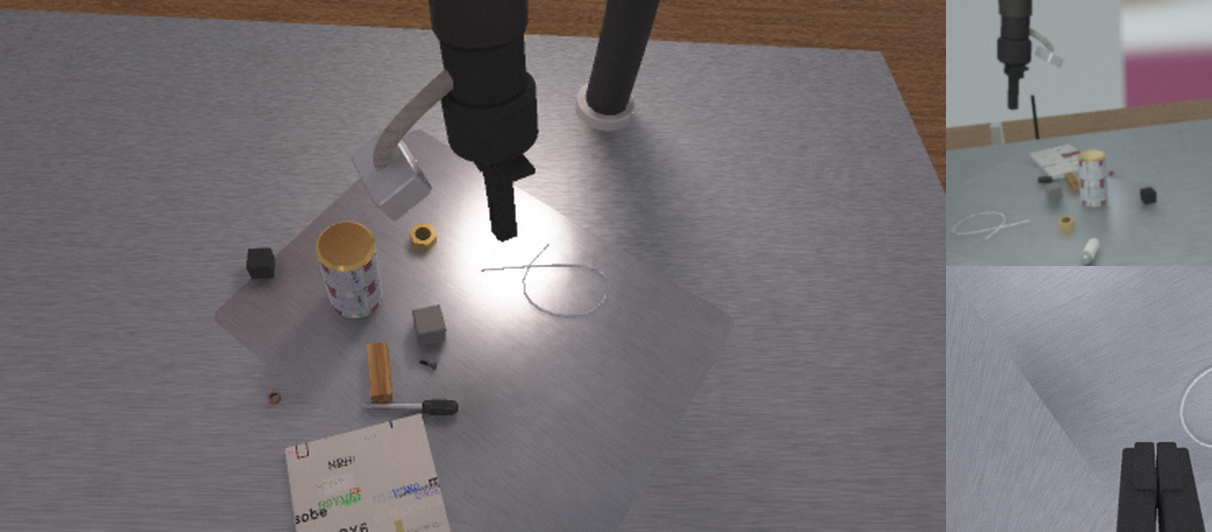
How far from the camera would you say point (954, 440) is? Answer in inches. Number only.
22.2
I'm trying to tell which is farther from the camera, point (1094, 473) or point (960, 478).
point (960, 478)
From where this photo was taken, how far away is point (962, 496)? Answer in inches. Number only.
25.0
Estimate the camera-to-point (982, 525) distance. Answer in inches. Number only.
26.1
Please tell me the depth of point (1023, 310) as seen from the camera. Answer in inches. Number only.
15.6
